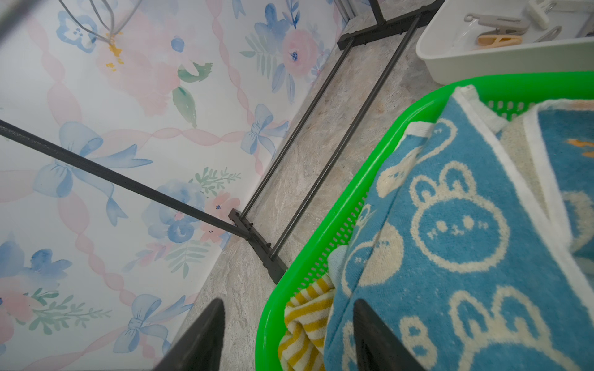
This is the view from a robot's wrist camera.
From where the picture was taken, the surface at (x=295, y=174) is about 51 centimeters away.
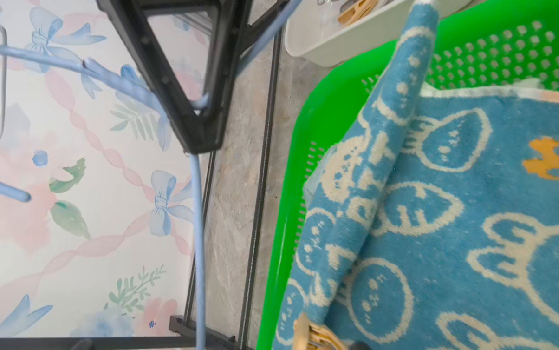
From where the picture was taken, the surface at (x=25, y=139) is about 52 centimeters away.
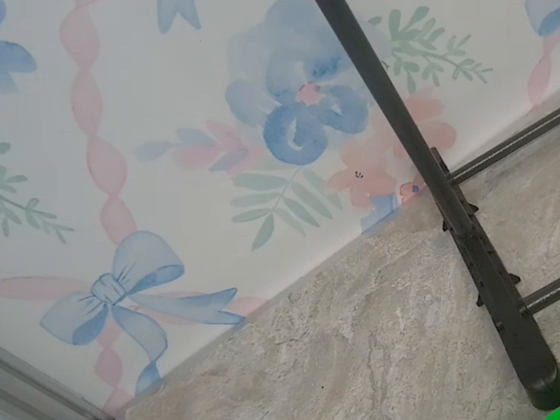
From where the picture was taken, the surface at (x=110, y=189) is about 55 centimeters away.
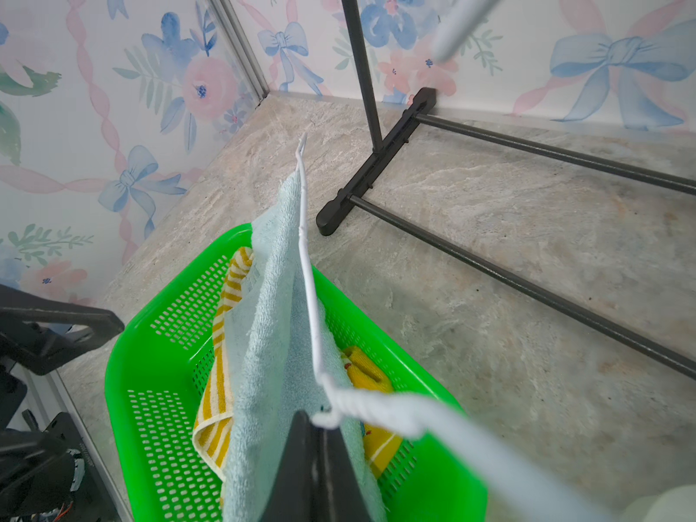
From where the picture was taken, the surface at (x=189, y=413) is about 36 centimeters away.
